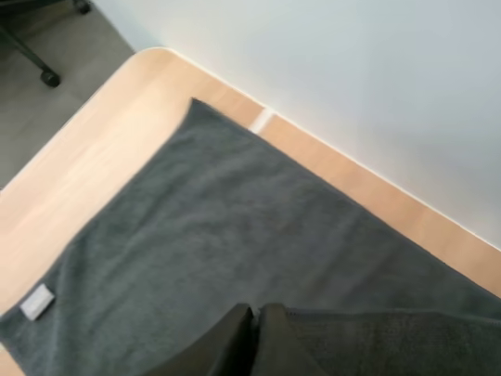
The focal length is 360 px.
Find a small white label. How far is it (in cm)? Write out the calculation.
Location: (37, 300)
Edges: (24, 314), (49, 290)
Size in pixels = √((49 − 24)² + (314 − 290)²) = 35 px
Actual size ≈ 3.6 cm
Depth = focal length × actual size / size in pixels = 360 × 3.6 / 35 = 37.0 cm
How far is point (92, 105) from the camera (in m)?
0.457
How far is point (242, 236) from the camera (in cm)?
36.1
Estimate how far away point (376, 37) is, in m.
0.190
